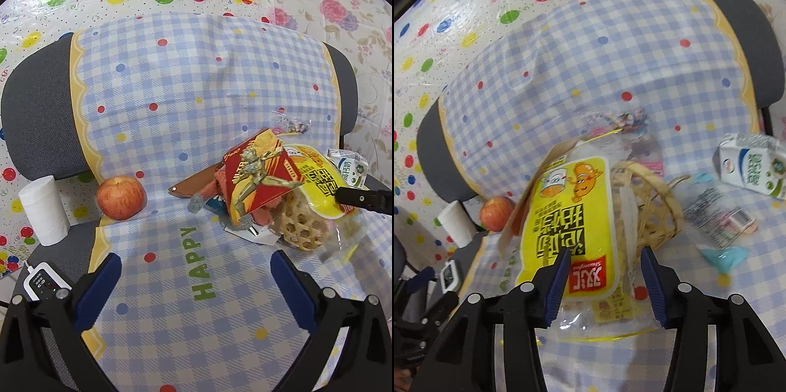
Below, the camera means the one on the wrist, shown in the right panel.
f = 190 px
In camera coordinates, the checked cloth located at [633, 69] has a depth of 21.2 centimetres.
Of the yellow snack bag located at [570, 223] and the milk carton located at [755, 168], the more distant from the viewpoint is the milk carton.
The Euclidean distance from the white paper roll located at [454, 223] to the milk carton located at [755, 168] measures 59.1 centimetres.
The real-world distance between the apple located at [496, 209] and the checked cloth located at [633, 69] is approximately 34.9 centimetres.
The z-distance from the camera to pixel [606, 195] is 13.2 centimetres.
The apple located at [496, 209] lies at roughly 34.7 centimetres from the camera.
